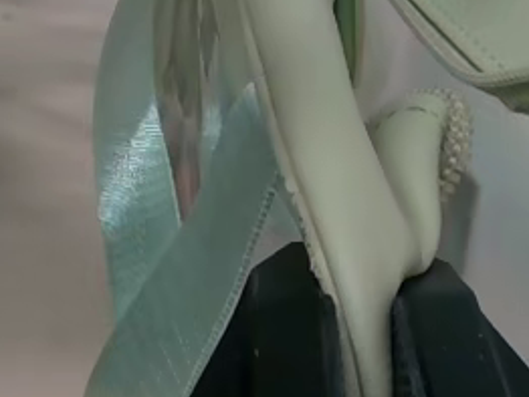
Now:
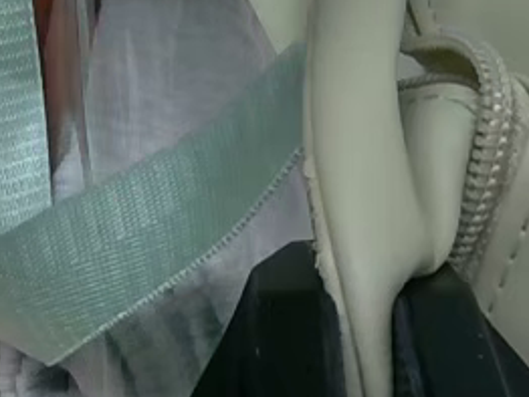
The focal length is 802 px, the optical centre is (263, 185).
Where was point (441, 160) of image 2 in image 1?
moved
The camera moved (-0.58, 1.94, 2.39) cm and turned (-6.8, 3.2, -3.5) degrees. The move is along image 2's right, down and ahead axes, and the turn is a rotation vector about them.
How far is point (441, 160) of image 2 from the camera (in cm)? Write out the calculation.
In image 1: it moved, so can't triangulate
Estimated depth ≈ 8.9 cm
